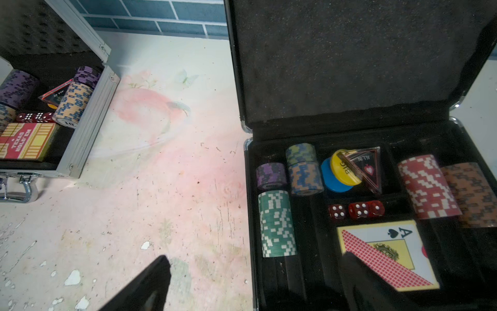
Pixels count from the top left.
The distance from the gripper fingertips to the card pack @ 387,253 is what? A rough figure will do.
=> approximately 8 inches
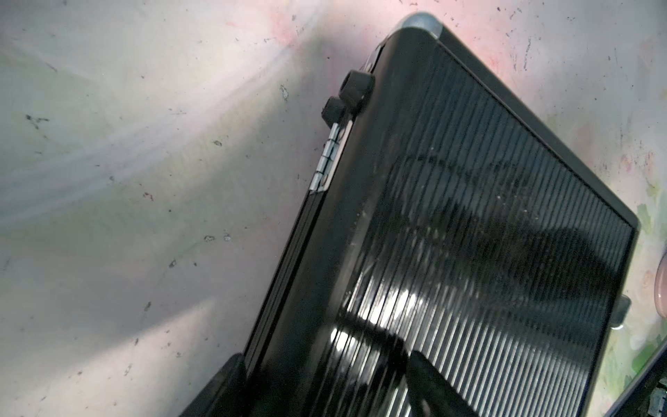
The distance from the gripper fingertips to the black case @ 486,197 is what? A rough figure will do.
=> approximately 4 inches
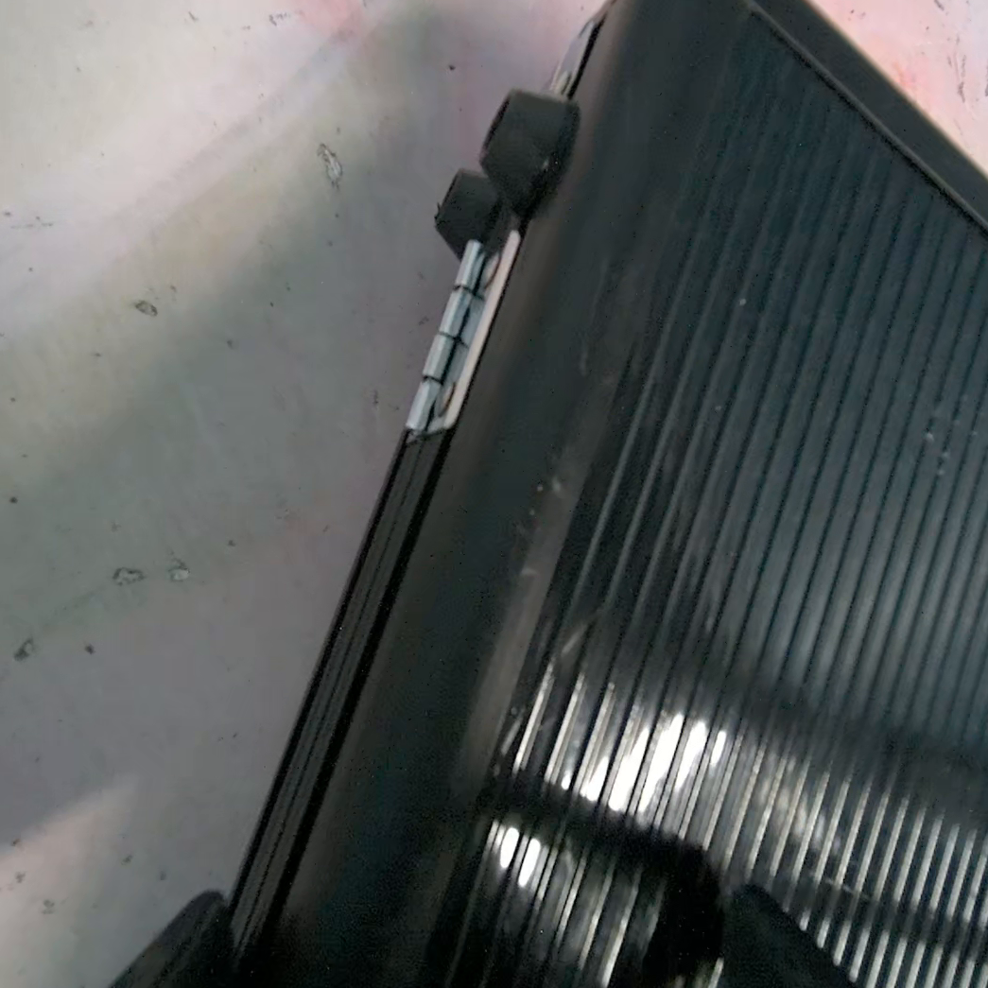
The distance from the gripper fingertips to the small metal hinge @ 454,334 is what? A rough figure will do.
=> approximately 3 inches
